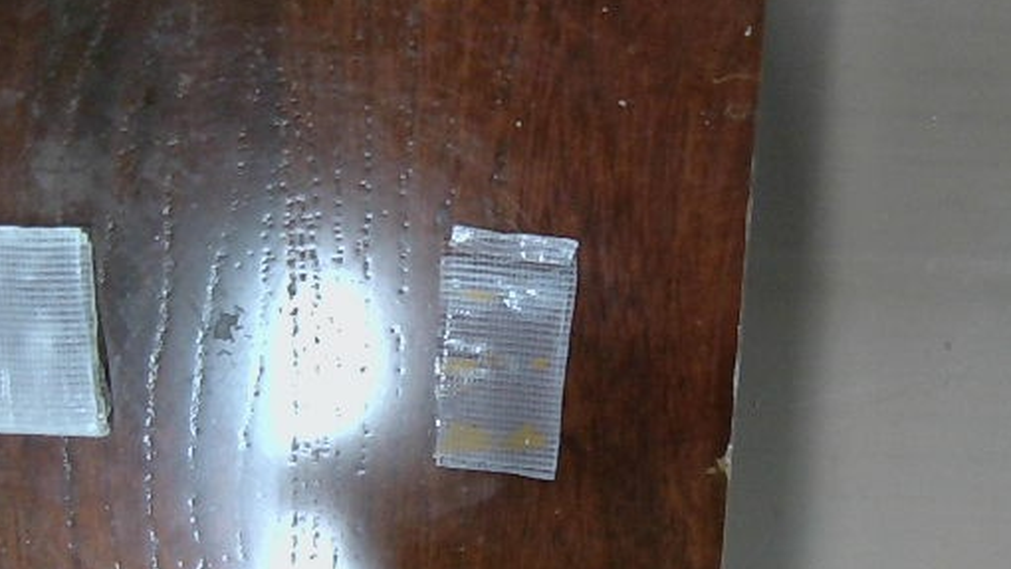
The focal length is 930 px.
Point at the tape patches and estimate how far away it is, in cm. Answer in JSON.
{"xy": [508, 379], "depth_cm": 23.2}
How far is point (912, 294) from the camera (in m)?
0.415
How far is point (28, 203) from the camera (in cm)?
22.7
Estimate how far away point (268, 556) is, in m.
0.244
